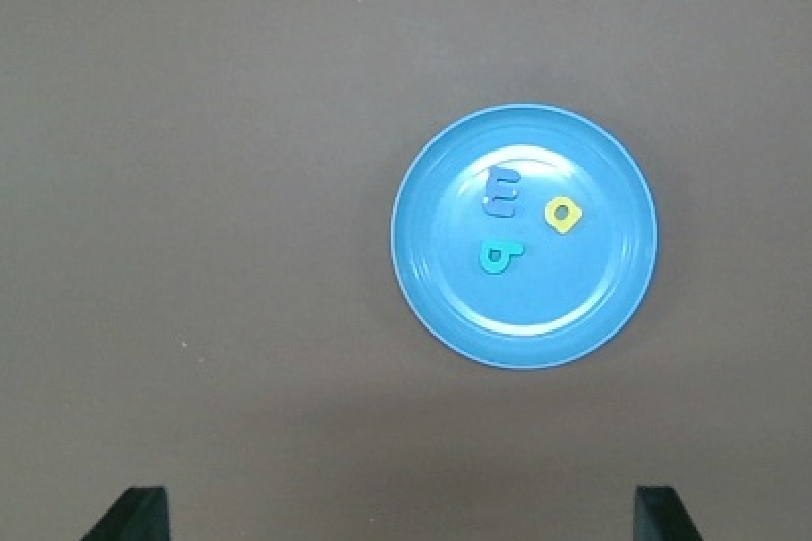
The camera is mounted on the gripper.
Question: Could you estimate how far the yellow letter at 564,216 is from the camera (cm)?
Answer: around 60.1 cm

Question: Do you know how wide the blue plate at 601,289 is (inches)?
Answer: around 7.8 in

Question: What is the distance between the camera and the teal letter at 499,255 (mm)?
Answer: around 603 mm

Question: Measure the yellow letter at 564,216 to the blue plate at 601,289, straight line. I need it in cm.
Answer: around 6.2 cm

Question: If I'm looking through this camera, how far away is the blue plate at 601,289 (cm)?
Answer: around 59.7 cm

